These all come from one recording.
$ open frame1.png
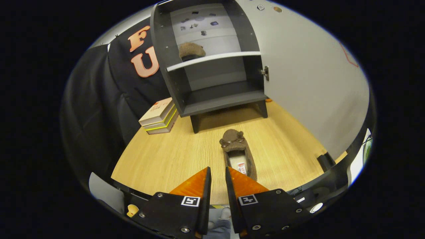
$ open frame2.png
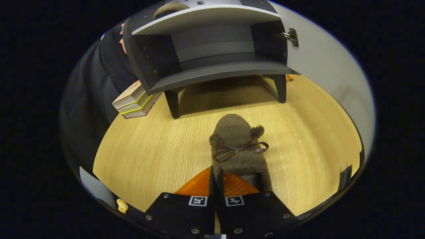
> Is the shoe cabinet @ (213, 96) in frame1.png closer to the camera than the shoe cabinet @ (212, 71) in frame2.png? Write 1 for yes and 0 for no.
0
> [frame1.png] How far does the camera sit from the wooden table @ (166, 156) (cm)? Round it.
40
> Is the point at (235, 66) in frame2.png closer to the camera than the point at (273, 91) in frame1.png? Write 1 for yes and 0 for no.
1
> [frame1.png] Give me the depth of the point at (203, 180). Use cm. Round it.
11
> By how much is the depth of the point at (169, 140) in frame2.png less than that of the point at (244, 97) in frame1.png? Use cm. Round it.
16
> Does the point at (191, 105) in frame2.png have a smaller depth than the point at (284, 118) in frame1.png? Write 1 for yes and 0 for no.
1
